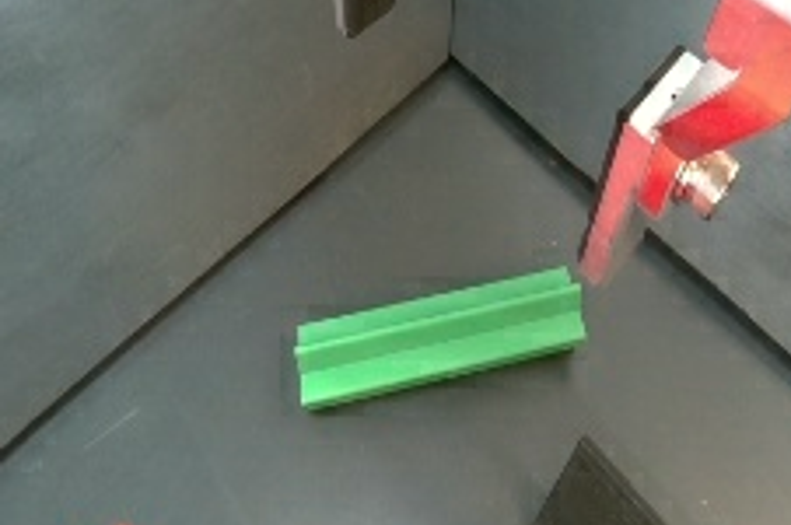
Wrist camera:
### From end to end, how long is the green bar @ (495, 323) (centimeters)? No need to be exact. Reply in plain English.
15 cm, roughly.

